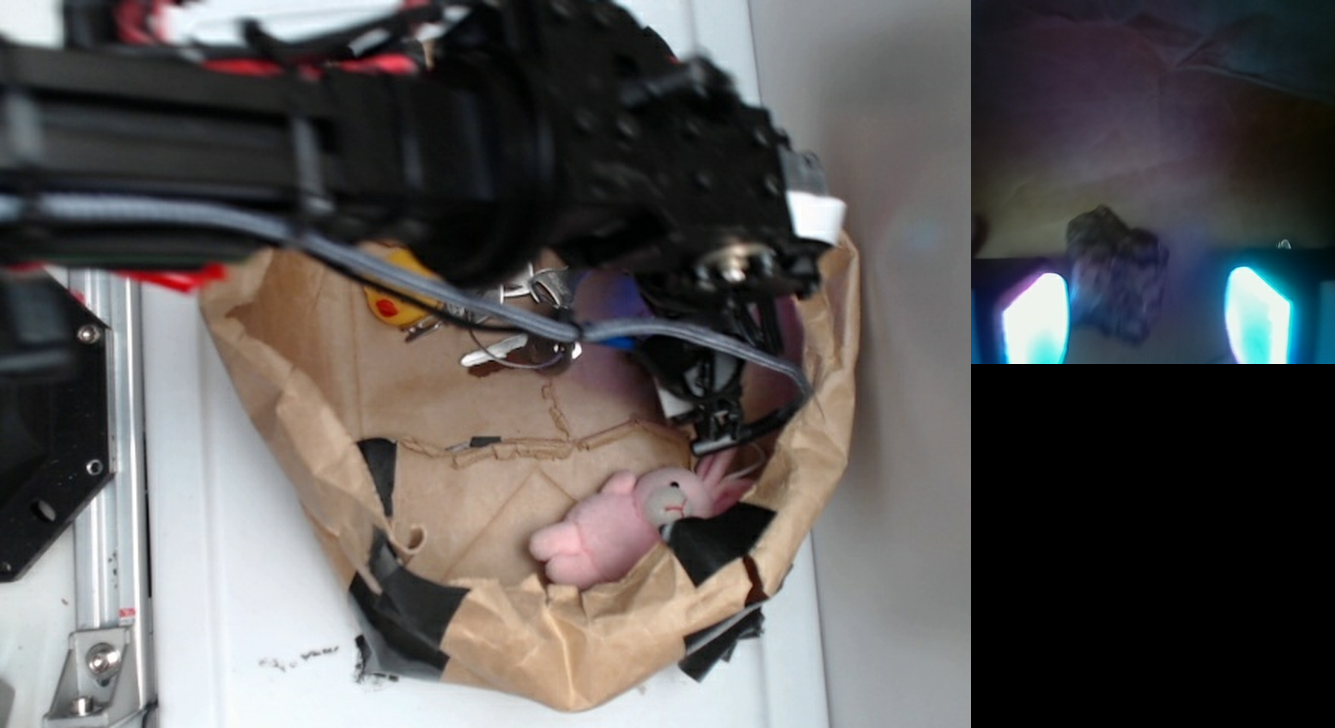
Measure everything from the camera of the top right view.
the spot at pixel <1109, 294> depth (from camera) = 3.4 in
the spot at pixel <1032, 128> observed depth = 3.5 in
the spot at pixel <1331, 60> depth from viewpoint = 3.8 in
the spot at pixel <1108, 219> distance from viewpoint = 3.4 in
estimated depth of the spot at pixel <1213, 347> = 3.3 in
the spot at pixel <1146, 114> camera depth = 3.6 in
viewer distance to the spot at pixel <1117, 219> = 3.4 in
